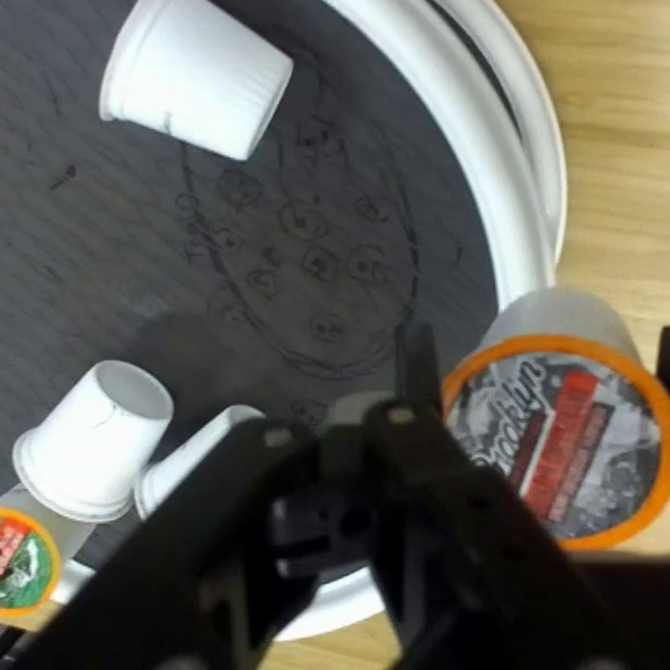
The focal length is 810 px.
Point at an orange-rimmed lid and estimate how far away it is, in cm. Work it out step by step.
Pixel: (576, 402)
Endpoints: (491, 346), (659, 512)
Span in the image = sqrt((659 - 491)^2 + (512 - 346)^2) = 236 px
Real span ≈ 4.7 cm
Depth = focal length * real span / span in the image = 810 * 4.7 / 236 = 16.1 cm
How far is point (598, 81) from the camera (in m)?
0.414
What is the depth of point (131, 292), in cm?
31.0
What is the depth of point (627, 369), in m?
0.155
